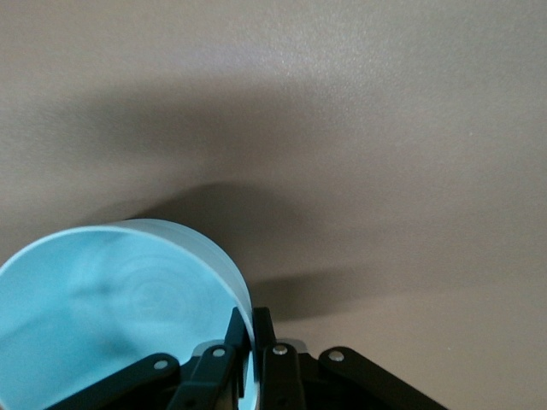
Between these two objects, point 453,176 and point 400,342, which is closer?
point 453,176

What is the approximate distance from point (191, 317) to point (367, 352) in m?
0.105

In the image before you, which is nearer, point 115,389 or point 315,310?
point 115,389

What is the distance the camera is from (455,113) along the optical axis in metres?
0.153

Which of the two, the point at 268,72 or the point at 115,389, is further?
the point at 268,72

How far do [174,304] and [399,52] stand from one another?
6.63 inches

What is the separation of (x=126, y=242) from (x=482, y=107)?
0.185 metres

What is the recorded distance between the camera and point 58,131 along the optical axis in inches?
6.01

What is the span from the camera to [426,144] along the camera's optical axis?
0.517 feet

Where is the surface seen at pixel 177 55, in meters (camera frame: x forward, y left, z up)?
(0.144, 0.043, 0.066)

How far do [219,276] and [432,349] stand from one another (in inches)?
5.72

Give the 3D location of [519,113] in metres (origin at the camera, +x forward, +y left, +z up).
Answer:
(0.154, -0.114, 0.044)

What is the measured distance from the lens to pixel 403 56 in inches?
5.73

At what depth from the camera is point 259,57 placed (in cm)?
14.5

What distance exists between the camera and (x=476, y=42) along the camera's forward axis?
14.4cm

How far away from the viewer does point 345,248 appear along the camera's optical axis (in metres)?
0.173

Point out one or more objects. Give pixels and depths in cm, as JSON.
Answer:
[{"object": "blue bowl", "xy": [112, 315], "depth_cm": 18.1}]

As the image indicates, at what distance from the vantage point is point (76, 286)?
0.168 m
